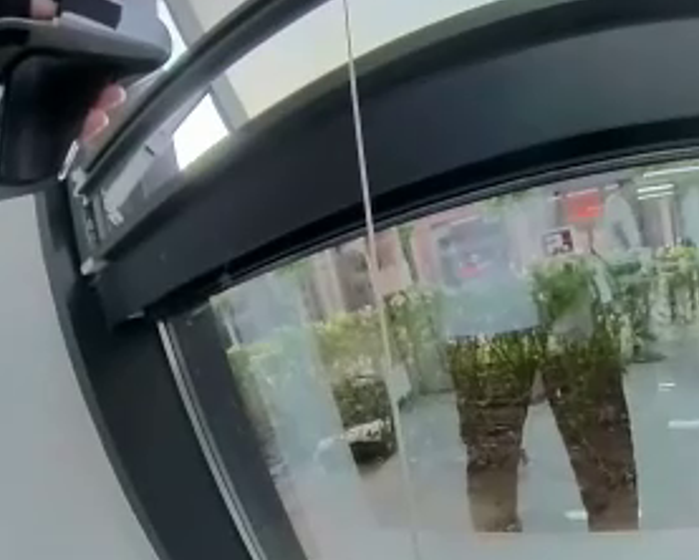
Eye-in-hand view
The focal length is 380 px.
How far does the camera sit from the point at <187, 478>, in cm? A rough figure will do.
49 cm
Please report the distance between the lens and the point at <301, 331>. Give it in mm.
465 mm
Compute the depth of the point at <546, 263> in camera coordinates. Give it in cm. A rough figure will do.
32 cm
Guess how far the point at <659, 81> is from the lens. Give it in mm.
173 mm
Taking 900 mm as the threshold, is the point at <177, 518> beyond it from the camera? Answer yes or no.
no
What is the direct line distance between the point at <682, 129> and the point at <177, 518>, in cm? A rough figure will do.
66 cm
